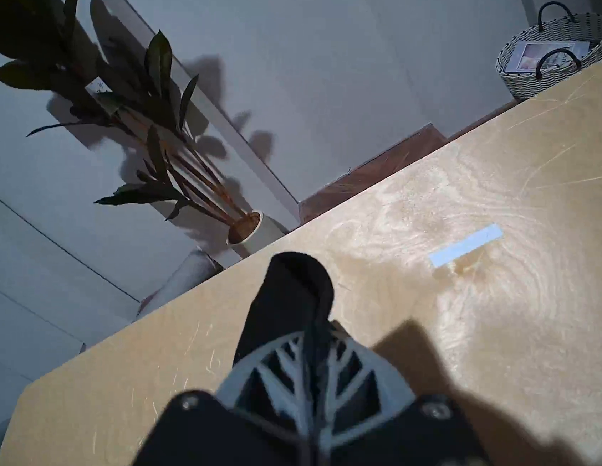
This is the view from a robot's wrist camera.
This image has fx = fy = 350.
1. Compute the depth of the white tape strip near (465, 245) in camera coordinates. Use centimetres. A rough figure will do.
Maybe 20 centimetres.
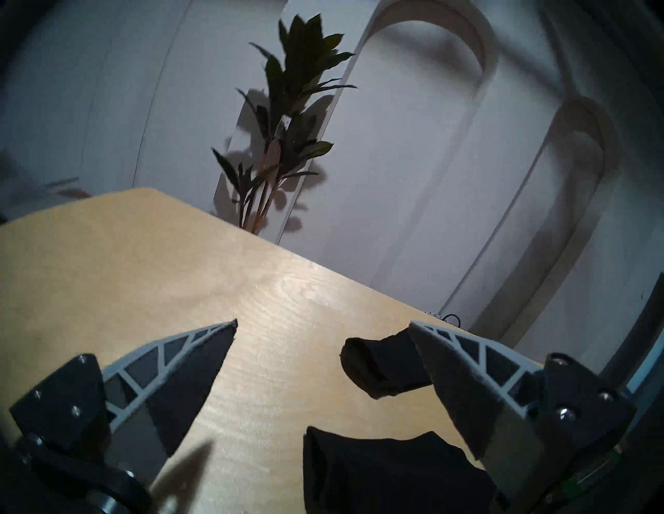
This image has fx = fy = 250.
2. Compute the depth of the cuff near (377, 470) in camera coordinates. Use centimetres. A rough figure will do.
Maybe 18 centimetres.
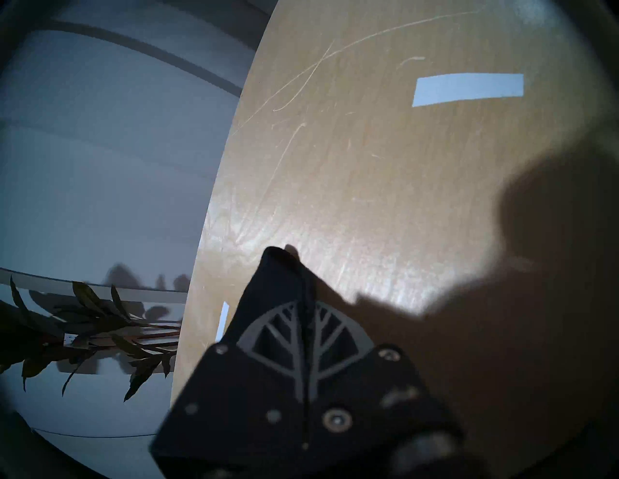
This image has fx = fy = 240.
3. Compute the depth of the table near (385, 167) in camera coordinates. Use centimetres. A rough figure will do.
Maybe 10 centimetres.
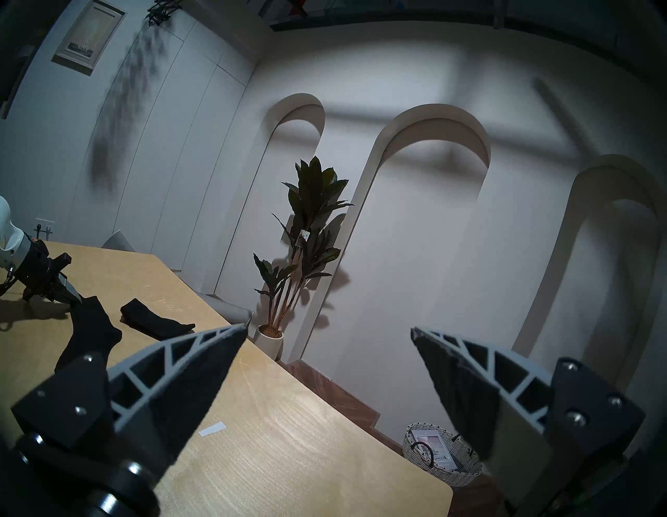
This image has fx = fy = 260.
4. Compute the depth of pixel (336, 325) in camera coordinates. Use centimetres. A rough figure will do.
Maybe 202 centimetres.
